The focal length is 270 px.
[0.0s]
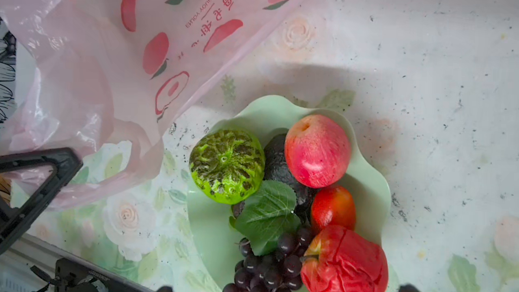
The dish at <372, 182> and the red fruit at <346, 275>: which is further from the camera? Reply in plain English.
Checking the dish at <372, 182> against the red fruit at <346, 275>, the farther from the camera turns out to be the dish.
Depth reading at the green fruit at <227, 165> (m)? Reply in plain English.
The distance from the camera to the green fruit at <227, 165> is 0.258 meters.
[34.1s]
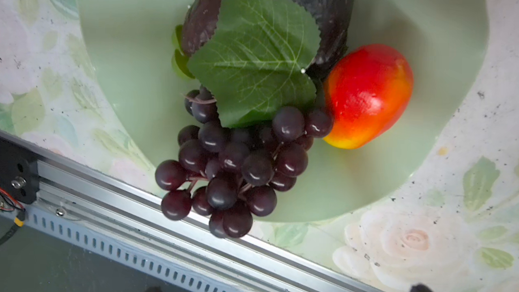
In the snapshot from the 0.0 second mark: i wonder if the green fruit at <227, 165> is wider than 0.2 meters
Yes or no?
No
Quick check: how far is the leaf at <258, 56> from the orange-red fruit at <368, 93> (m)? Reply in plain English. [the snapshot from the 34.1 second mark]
Measured in 3D, the distance from the leaf at <258, 56> to the orange-red fruit at <368, 93> is 0.065 meters.
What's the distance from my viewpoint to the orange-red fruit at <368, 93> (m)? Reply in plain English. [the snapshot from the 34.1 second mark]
The orange-red fruit at <368, 93> lies at roughly 0.144 meters from the camera.
